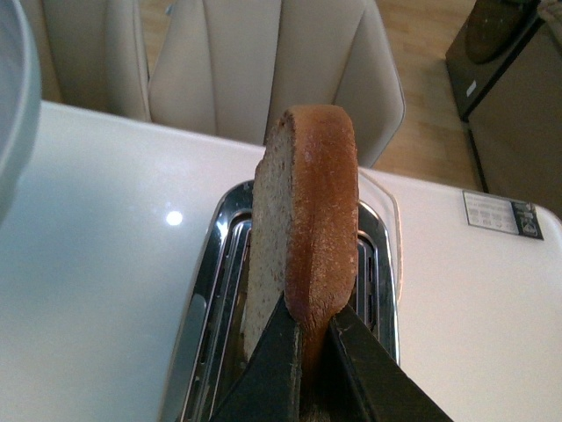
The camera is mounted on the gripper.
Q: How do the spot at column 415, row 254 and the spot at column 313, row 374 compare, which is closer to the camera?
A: the spot at column 313, row 374
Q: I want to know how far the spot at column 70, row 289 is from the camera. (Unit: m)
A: 0.421 metres
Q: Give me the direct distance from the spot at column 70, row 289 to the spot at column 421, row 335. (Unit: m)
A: 0.450 metres
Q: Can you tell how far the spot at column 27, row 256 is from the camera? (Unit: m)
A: 0.435 metres
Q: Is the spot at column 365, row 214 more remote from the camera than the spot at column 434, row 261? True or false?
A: false
